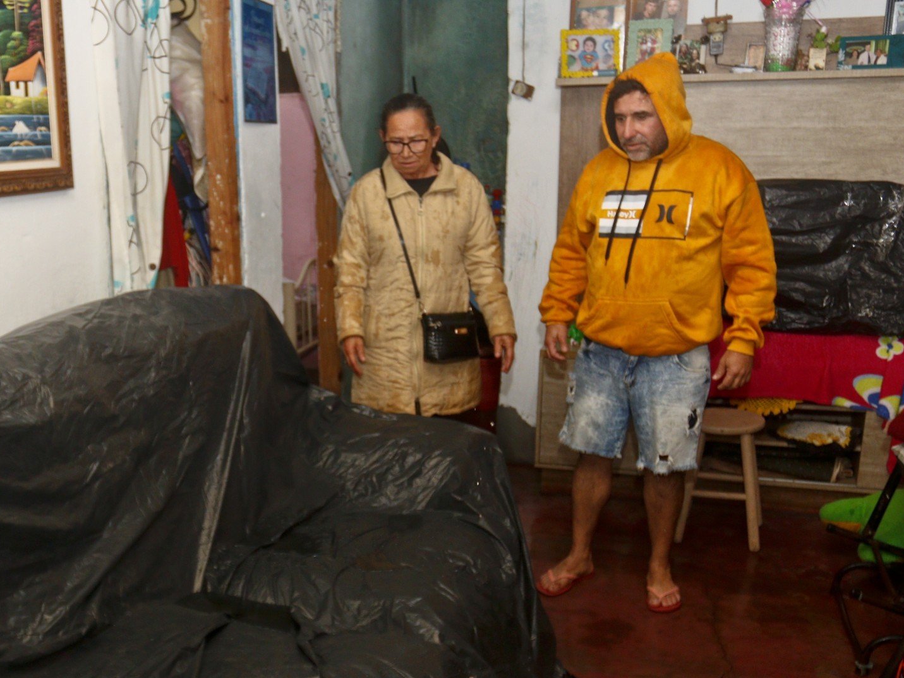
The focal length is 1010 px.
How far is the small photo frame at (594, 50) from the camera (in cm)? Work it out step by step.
Edge pixels: (561, 53), (620, 53)
True size ≈ 22.8 cm
Size in the image = 620 - 561 = 59 px
Depth = focal length · true size / size in the image = 1010 · 22.8 / 59 = 390.3 cm
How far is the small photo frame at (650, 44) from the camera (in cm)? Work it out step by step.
Edge pixels: (630, 20), (630, 67)
True size ≈ 17.9 cm
Size in the image = 67 - 20 = 47 px
Depth = focal length · true size / size in the image = 1010 · 17.9 / 47 = 384.7 cm
